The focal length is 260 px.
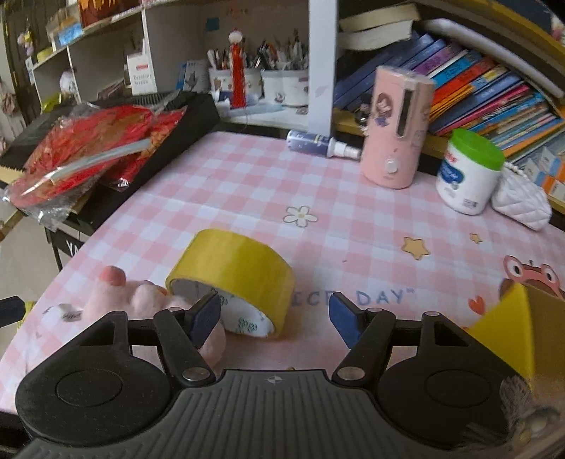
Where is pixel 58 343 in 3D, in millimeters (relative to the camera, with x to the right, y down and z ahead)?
(-227, 116, 193)

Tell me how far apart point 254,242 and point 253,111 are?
1.570 feet

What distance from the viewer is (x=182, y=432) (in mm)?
37

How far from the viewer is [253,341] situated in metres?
0.211

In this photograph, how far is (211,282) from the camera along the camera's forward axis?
161 millimetres

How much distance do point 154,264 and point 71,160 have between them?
295 millimetres

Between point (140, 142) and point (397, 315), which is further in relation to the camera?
point (140, 142)

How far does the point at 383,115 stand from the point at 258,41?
50.5cm

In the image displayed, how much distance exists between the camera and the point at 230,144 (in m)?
0.458

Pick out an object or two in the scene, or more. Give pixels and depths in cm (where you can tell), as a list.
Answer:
- tape roll [233, 272]: 16.6 cm
- plush [141, 300]: 15.9 cm
- spray bottle [317, 143]: 40.3 cm
- pink humidifier [398, 131]: 29.4 cm
- green-lidded white jar [465, 173]: 28.2 cm
- white pouch [518, 198]

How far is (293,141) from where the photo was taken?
16.36 inches

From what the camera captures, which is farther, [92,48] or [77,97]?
[77,97]

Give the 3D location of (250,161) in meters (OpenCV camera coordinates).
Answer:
(-0.034, -0.117, 0.412)

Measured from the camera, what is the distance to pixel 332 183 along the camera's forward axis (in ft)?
1.202

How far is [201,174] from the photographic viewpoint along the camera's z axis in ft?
1.277

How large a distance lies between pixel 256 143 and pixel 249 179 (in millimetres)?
115

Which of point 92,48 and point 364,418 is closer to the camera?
point 364,418

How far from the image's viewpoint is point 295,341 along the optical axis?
0.692ft
